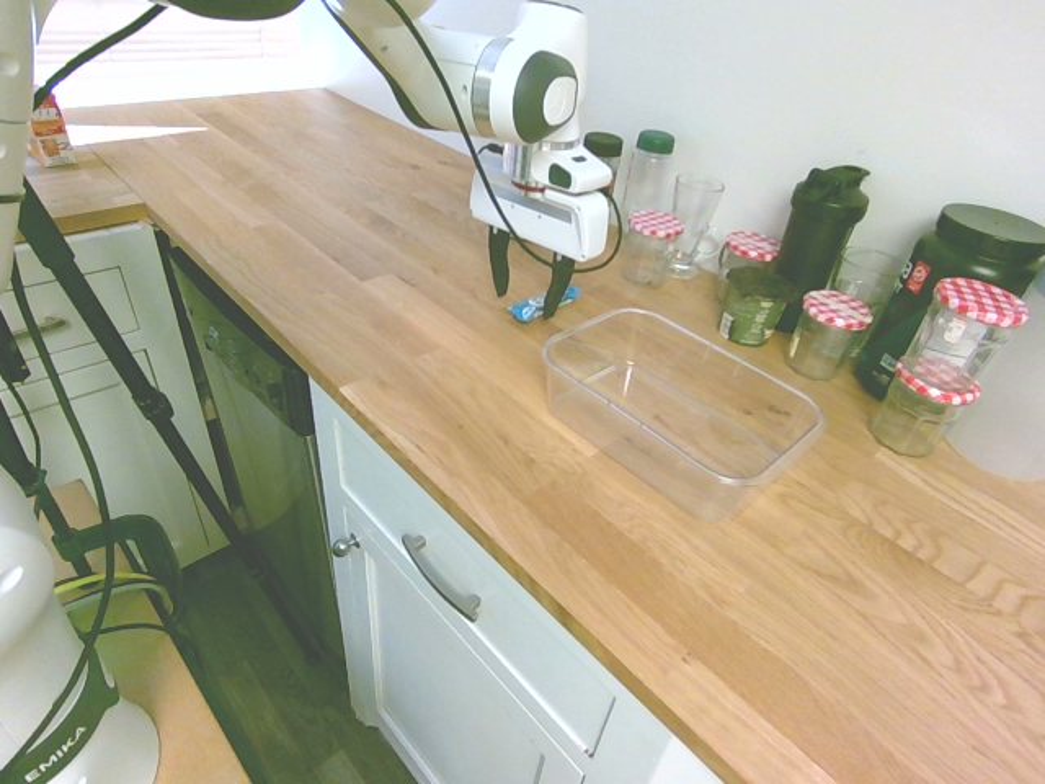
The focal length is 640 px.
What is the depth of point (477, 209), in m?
0.829
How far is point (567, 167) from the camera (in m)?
0.695
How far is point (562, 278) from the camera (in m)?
0.790
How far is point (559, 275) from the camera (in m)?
0.782
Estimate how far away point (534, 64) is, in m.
0.589
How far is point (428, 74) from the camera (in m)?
0.622
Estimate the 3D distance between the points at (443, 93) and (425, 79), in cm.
2.3
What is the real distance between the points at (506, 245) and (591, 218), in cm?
15.7
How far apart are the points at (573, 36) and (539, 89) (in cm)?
10.0
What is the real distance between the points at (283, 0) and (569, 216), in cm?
47.7
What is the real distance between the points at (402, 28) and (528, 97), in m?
0.126
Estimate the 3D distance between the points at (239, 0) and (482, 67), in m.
0.364
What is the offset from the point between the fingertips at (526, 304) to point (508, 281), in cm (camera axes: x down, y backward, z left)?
-3.3, -1.5, 2.4
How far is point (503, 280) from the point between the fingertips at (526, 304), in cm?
4.6
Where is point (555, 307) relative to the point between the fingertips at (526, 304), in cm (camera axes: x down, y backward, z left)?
0.9, 3.4, -3.8
